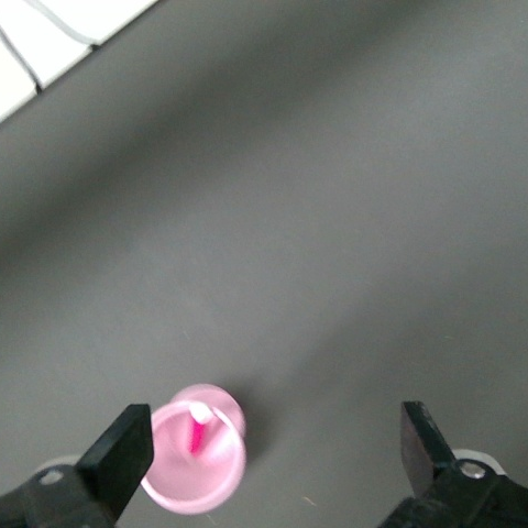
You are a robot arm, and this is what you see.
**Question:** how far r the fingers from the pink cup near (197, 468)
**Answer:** 30.0 cm

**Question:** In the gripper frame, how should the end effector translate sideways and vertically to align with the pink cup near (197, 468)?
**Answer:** 9.5 cm left, then 15.5 cm down

